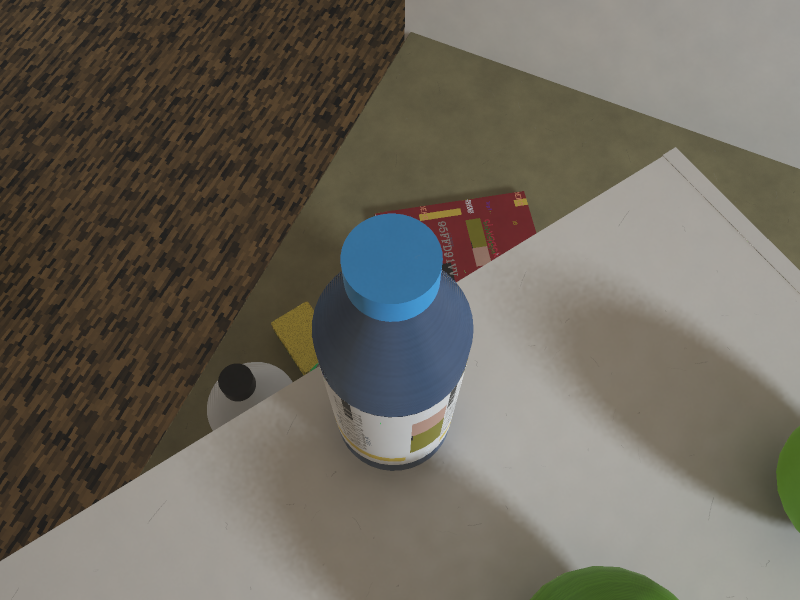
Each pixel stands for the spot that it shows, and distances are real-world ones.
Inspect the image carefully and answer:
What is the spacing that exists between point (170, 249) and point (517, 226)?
1081 mm

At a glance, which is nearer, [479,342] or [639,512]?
[639,512]

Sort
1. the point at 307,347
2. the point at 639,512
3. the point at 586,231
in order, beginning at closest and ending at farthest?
1. the point at 639,512
2. the point at 586,231
3. the point at 307,347

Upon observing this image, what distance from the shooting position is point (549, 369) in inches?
14.68

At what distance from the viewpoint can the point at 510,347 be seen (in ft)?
1.24

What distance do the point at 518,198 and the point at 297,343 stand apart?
38.8 centimetres

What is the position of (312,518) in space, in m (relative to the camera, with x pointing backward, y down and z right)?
(-0.341, 0.106, -0.042)

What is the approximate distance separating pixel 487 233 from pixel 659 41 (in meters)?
0.36

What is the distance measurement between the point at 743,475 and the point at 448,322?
21.1 cm

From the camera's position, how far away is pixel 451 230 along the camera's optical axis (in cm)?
101.1

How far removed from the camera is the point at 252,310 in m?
0.98

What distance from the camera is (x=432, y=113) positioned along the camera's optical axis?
44.05 inches

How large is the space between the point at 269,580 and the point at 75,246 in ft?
5.49

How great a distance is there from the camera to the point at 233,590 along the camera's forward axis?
32.8 cm

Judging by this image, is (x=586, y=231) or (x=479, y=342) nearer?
(x=479, y=342)

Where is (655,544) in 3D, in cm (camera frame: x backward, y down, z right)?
(-33.7, 11.7, 12.2)

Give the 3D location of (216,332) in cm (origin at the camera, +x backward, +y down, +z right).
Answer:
(-169.6, 7.8, -44.3)

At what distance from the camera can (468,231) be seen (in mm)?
1011

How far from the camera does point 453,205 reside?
3.375 ft

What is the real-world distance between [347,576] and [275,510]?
4.7cm

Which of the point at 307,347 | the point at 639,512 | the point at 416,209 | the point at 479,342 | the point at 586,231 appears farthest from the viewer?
the point at 416,209

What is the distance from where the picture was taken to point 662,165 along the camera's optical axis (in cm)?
42.7

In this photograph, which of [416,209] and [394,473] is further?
[416,209]
